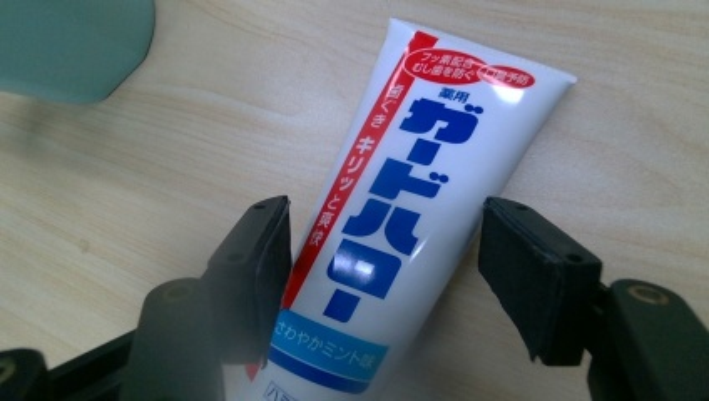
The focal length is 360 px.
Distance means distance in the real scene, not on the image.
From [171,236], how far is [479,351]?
0.125m

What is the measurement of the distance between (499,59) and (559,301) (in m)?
0.076

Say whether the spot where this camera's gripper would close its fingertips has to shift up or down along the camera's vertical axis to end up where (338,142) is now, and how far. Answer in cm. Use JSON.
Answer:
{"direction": "up", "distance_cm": 2.7}

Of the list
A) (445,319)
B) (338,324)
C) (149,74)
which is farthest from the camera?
(149,74)

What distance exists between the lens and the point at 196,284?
0.065m

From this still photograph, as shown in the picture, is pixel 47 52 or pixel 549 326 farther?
pixel 47 52

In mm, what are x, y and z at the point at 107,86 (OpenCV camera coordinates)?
(-105, -49, 154)

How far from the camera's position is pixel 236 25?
0.146 metres

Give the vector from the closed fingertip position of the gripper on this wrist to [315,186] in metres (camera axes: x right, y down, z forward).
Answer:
(-0.023, -0.012, 0.022)

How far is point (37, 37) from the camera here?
0.394ft

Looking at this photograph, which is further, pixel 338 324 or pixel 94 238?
pixel 94 238

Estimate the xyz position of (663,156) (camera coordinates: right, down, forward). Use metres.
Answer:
(0.094, -0.013, 0.109)

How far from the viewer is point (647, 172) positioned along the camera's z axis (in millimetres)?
110

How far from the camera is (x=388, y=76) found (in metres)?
0.113

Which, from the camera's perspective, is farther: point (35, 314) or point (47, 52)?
point (35, 314)

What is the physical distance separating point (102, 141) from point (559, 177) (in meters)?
0.183

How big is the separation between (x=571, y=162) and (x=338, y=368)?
0.094 m

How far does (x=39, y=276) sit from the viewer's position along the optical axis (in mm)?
164

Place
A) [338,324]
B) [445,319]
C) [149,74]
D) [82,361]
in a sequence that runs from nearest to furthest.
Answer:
[82,361]
[338,324]
[445,319]
[149,74]

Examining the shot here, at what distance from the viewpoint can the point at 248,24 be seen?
0.145 meters

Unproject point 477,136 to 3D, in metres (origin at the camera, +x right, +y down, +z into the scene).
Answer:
(0.035, -0.018, 0.103)

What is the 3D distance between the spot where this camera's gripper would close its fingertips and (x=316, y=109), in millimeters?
52

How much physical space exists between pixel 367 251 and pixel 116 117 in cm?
13.3

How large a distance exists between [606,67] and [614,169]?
0.032 metres

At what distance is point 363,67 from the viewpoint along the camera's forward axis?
0.434 ft

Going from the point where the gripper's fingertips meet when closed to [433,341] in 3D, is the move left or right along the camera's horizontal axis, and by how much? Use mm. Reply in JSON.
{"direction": "right", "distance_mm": 18}

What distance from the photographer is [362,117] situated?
0.367 feet
